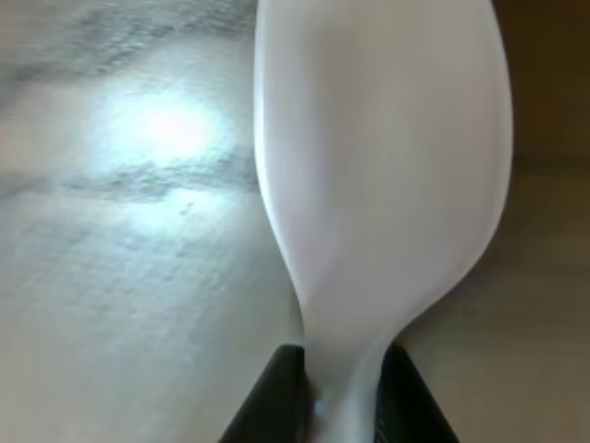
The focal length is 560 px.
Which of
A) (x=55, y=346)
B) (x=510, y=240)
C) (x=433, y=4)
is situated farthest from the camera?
(x=55, y=346)

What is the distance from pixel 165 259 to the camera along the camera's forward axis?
9.8 centimetres

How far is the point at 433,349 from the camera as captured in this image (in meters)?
0.10

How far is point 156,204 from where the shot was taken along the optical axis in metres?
0.09

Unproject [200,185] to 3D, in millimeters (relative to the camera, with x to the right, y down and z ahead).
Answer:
(-14, -6, 88)

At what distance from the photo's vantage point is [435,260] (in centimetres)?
8.4

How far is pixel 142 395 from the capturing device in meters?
0.12

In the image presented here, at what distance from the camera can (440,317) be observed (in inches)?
3.82

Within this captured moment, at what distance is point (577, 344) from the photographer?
0.10m

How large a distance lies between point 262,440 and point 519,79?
0.184 ft

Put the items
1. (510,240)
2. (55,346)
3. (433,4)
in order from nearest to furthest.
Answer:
1. (433,4)
2. (510,240)
3. (55,346)

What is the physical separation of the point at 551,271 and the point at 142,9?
0.07 m

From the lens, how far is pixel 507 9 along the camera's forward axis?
0.07 metres

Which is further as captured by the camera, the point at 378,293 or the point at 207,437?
the point at 207,437

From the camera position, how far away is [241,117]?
0.262 ft

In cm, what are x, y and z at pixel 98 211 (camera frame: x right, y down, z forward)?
(-3.2, -0.2, 9.4)

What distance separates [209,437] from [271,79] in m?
0.09

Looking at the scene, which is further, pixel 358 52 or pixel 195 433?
pixel 195 433

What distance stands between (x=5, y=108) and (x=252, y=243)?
4.2cm

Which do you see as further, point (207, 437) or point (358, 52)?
point (207, 437)

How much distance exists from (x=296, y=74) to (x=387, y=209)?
2.3cm

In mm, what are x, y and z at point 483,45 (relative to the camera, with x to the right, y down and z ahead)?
(24, -22, 66)

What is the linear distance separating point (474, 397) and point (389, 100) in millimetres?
66
